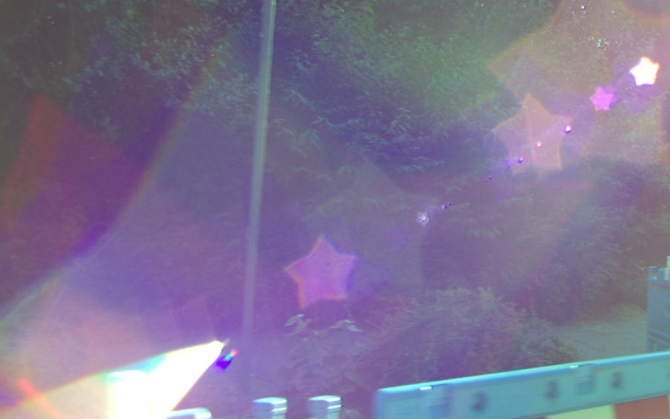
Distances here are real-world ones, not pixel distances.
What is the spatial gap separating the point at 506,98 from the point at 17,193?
216 inches

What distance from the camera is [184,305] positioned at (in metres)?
7.84

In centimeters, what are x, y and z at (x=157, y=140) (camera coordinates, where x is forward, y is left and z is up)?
(850, 185, 72)

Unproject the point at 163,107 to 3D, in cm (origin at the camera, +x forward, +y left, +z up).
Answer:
(806, 171, 100)

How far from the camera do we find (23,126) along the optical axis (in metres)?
8.64

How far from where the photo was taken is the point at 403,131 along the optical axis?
7.92m

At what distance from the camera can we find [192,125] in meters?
8.33

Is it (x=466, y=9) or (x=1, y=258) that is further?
(x=466, y=9)

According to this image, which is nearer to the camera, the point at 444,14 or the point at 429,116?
the point at 429,116

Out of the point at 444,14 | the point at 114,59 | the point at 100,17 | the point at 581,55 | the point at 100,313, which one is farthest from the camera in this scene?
the point at 444,14

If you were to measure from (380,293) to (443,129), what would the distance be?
1850mm

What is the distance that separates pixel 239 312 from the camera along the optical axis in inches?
313

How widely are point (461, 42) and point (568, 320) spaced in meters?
3.67

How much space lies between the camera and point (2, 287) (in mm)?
7712

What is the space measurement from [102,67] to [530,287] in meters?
4.72

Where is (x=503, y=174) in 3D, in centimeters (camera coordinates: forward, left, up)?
(849, -196, 39)

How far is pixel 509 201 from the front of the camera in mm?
8504

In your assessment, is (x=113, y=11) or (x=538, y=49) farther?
(x=538, y=49)

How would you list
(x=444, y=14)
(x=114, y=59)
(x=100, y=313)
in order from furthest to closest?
(x=444, y=14) > (x=100, y=313) > (x=114, y=59)

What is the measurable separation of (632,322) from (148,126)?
5.54 meters

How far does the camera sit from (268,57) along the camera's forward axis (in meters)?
9.51

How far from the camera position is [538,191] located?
29.1ft

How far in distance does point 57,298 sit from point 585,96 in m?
6.16
